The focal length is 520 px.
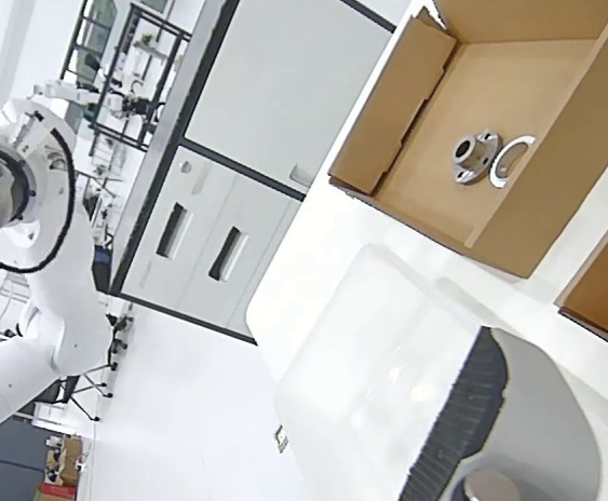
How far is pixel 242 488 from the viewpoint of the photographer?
7.493 feet

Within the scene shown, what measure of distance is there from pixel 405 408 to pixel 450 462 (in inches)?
17.49

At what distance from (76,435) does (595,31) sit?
19.375 feet

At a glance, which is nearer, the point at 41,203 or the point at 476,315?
the point at 41,203

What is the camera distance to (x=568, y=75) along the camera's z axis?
1.722 feet

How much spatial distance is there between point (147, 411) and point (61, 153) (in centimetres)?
394.1

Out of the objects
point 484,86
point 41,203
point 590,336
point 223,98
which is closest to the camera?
point 590,336

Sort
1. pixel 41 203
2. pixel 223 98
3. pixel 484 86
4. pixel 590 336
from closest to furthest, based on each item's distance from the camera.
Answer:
pixel 590 336 → pixel 41 203 → pixel 484 86 → pixel 223 98

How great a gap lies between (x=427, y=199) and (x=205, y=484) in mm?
2542

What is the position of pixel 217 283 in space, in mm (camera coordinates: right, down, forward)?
(-224, 83, 1243)

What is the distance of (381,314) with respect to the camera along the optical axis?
54.7 cm

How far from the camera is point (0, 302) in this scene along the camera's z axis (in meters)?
5.227

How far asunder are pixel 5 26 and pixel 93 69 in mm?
1112

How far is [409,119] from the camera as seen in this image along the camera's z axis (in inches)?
28.07

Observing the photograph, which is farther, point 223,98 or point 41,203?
point 223,98

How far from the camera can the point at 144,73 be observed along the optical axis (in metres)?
4.402

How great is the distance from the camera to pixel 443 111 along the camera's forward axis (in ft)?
2.218

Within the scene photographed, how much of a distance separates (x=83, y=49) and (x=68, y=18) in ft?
2.123

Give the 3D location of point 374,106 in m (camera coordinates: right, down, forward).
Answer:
(0.078, -0.175, 0.708)

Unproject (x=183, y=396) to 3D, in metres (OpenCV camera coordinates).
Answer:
(-0.886, 1.028, 3.451)

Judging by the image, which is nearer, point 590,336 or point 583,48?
point 590,336

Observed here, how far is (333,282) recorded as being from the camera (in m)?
0.745

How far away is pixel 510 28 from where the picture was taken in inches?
23.82
